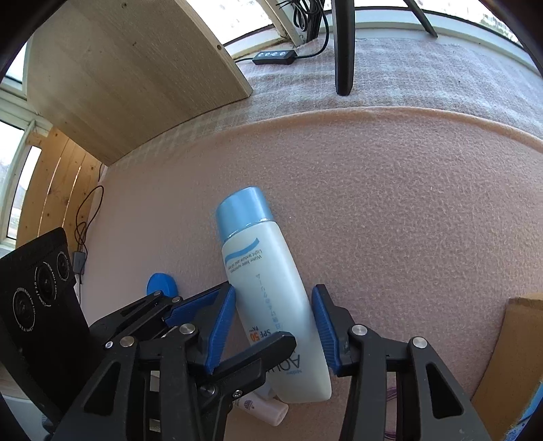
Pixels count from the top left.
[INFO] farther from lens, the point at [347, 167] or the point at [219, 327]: the point at [347, 167]
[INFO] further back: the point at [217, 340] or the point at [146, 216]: the point at [146, 216]
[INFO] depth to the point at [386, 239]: 4.6 inches
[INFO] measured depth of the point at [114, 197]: 14.2 inches
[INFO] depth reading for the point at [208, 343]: 2.6 inches
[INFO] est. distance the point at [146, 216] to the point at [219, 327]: 9.7 inches
